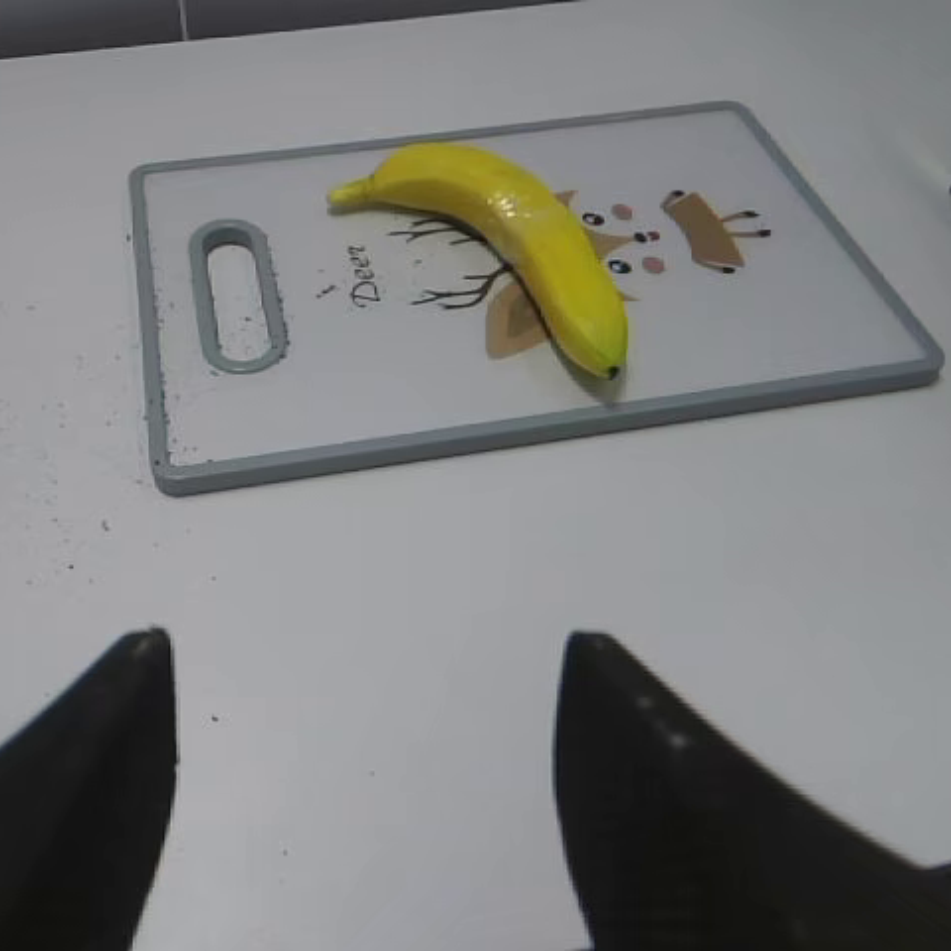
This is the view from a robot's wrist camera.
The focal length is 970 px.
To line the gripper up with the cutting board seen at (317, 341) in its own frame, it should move 1.9 centimeters left and 4.2 centimeters down.
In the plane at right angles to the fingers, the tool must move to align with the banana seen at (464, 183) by 5.4 centimeters right and 2.6 centimeters up.
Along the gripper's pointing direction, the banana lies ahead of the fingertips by 40.0 centimeters.
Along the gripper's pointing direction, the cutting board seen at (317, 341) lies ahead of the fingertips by 34.7 centimeters.
